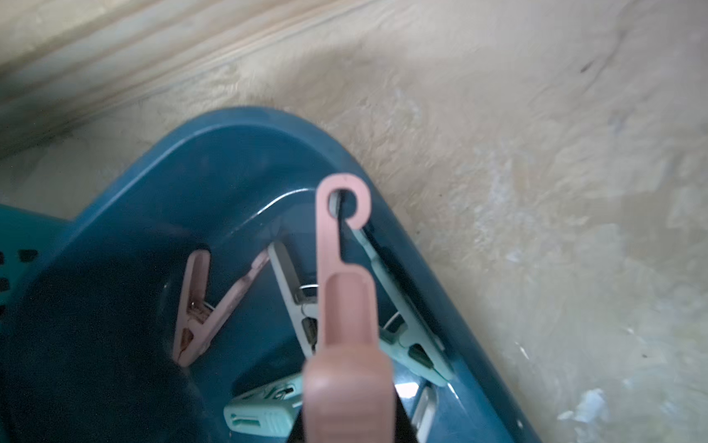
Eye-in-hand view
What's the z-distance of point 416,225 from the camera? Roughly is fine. Around 0.14 metres.
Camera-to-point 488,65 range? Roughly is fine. The camera is 0.13 metres from point 488,65.
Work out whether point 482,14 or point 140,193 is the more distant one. Point 482,14 is deeper.
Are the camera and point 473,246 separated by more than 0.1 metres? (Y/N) Y.
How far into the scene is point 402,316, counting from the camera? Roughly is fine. Point 402,316 sits about 0.12 metres away.
